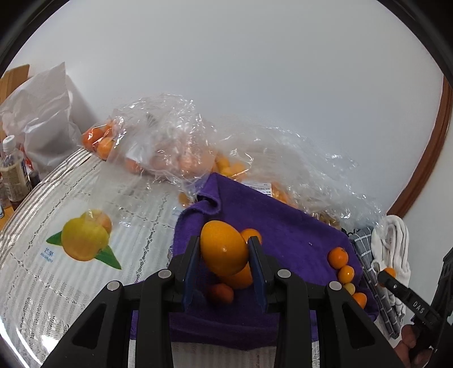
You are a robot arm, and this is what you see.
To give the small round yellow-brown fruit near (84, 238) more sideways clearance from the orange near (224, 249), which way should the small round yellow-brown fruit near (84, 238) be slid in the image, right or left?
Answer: left
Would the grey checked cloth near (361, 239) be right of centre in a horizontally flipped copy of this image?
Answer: no
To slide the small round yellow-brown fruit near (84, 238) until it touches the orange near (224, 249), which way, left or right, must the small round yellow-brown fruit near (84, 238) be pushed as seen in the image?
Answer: right
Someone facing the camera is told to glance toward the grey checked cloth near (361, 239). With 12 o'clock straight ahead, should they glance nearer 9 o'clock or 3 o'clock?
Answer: 9 o'clock
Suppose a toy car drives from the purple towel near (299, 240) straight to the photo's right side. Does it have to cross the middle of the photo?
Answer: no
